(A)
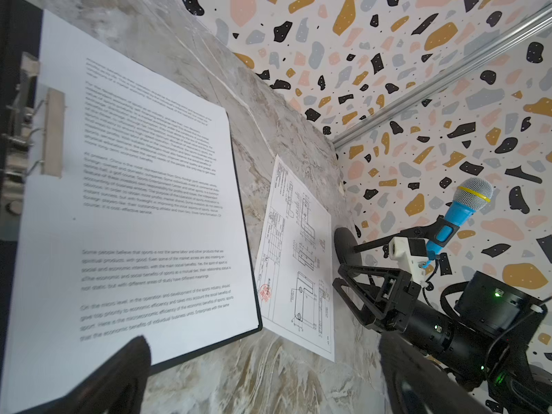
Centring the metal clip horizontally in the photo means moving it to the right.
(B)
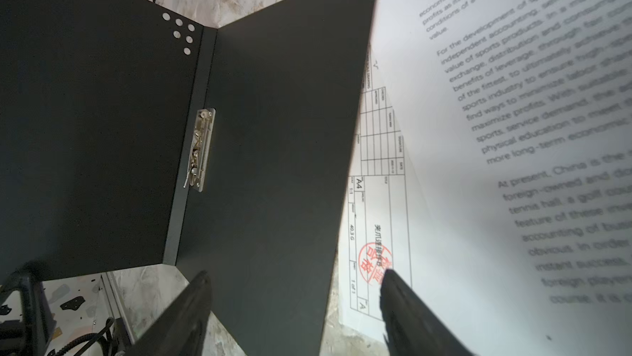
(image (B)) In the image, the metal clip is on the left.
